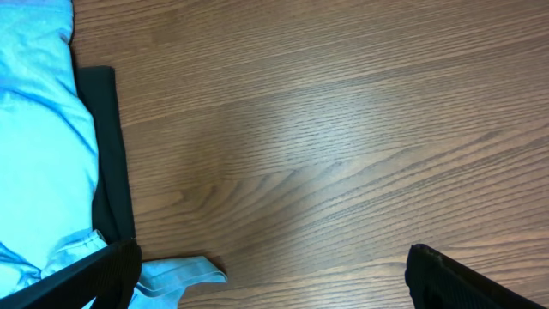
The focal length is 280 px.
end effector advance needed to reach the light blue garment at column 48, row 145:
20.4 cm.
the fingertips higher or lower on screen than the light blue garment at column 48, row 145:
Lower.
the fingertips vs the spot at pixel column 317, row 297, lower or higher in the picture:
Higher.
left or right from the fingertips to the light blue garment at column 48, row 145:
Left.
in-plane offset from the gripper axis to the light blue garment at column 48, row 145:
Left 24.8 cm and down 5.1 cm.
